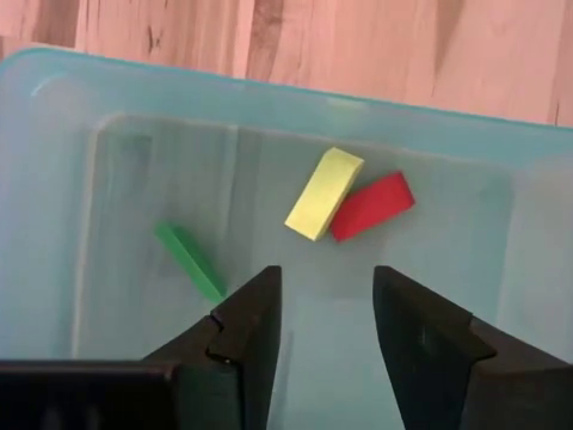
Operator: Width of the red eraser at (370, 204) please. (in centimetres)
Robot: 2.1 centimetres.
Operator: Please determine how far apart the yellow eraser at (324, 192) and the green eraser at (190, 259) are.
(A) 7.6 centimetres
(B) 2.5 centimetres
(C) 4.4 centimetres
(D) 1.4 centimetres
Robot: A
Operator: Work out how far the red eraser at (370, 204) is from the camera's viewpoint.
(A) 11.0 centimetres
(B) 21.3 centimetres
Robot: B
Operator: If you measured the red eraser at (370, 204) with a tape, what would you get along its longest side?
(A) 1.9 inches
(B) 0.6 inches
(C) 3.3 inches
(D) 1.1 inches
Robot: A
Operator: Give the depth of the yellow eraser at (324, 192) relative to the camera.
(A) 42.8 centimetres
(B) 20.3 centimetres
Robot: B
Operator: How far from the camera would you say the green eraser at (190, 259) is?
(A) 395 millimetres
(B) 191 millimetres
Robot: B
